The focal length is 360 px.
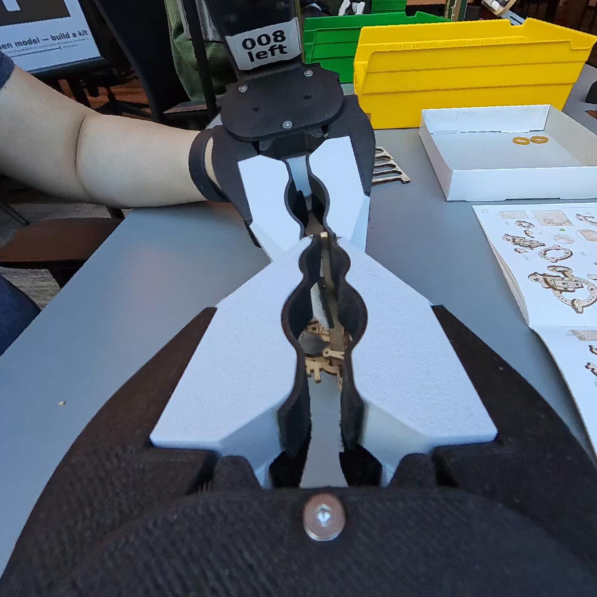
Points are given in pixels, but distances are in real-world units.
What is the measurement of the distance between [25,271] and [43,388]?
1.676m

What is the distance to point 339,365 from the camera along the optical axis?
0.212 metres

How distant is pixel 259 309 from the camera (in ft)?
0.316

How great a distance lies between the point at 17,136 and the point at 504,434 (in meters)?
0.454

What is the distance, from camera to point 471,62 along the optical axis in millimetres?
407

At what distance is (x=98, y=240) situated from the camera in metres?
0.498

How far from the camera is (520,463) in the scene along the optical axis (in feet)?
0.195

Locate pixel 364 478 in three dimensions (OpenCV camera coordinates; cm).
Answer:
(3.4, 8.5, 17.7)

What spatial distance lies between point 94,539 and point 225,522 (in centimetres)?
2.0

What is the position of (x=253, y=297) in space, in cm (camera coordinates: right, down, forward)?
(-1.1, -0.1, 10.0)

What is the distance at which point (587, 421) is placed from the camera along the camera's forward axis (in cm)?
17.1

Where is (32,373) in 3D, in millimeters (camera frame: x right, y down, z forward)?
(-167, 45, 250)

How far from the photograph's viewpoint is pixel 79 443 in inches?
2.75

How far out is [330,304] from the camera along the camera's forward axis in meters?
0.161

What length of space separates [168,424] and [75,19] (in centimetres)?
92.2

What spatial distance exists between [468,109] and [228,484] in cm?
51.9

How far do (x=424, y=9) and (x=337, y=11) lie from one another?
0.784 metres

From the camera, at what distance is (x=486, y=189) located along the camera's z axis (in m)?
0.324
